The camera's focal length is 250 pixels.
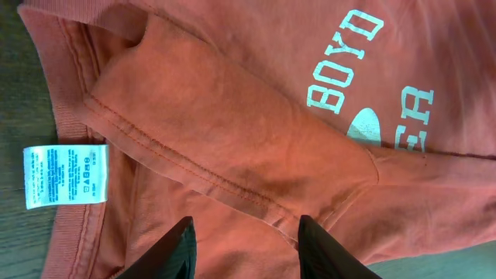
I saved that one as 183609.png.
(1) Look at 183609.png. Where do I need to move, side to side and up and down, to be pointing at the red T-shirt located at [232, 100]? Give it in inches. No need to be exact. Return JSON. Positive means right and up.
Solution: {"right_in": 0, "up_in": 1}
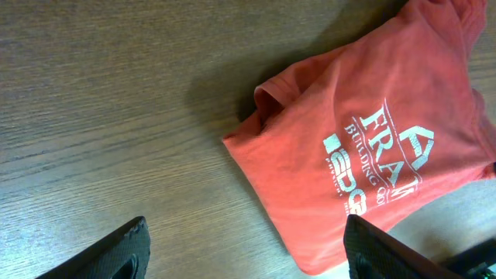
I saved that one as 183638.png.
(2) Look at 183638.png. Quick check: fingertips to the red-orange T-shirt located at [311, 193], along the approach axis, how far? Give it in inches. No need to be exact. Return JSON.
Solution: {"value_in": 4}
